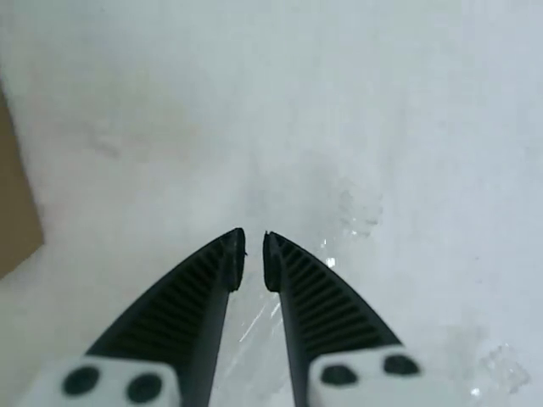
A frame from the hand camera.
Compare the depth of the point at x=286, y=90 and the point at x=110, y=386. Which is farther?

The point at x=286, y=90

Report the point-to-point distance between the point at x=110, y=386 and the point at x=286, y=90.

5.2in

Is the point at x=155, y=103 nearer the camera than the point at x=471, y=375, or is it the reverse?

The point at x=155, y=103

Give the depth of the point at x=183, y=38 relative to the camera.

6.3in

Give an estimate of the distance between the point at x=155, y=103 and the point at x=471, y=375.

8.4in

distance from camera to the point at x=260, y=28?

6.3in

How far away does the point at x=19, y=240 sit from the point where this was shot?

6.7in

